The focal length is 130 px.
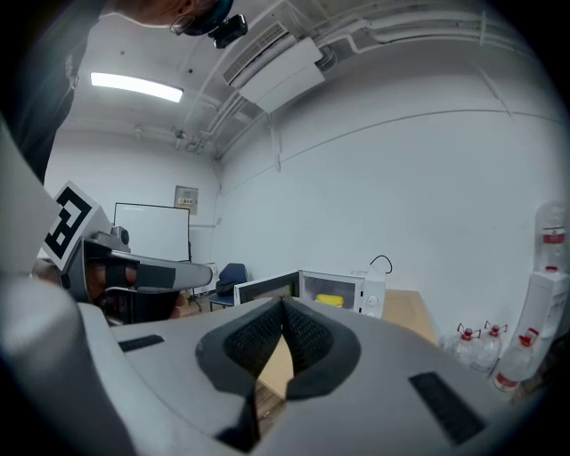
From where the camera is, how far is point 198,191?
212.8cm

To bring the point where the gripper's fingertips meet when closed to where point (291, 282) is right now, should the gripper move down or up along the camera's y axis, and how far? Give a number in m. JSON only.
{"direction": "down", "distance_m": 0.216}

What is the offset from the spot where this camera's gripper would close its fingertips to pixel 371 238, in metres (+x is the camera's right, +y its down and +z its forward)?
(0.656, 0.021, 0.789)

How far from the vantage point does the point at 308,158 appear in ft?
4.066

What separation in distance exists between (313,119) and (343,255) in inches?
55.33

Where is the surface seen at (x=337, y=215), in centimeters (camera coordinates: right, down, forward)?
(43.7, -10.2, 107.0)

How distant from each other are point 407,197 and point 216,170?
2.882 m

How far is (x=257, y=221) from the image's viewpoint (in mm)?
1682

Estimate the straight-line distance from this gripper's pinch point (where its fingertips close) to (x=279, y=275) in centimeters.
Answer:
51.4

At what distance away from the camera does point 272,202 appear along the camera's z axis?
4.998 ft

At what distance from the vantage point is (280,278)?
0.585 meters

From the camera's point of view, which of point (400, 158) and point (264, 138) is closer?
point (400, 158)

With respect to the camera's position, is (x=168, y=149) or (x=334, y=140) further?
(x=168, y=149)

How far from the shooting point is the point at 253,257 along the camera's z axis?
1722mm

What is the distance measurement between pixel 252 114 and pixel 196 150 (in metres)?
1.189

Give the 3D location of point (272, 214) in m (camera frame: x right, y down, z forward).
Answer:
(-0.131, -0.161, 1.520)

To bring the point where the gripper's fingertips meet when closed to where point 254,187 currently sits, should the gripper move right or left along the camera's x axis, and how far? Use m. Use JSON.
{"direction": "left", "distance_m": 0.399}

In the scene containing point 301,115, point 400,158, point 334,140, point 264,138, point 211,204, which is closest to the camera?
point 400,158

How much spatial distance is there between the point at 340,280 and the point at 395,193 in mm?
772

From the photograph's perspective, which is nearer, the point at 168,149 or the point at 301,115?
the point at 301,115

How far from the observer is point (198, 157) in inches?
82.22

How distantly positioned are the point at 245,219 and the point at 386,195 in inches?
65.04

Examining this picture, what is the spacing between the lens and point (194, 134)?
5.561 ft

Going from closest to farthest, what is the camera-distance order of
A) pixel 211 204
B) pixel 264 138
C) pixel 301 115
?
pixel 301 115 → pixel 264 138 → pixel 211 204

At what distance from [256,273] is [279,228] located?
0.696 m

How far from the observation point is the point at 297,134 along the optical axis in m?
1.325

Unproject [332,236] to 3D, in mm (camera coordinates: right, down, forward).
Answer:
(404, 69, 1089)
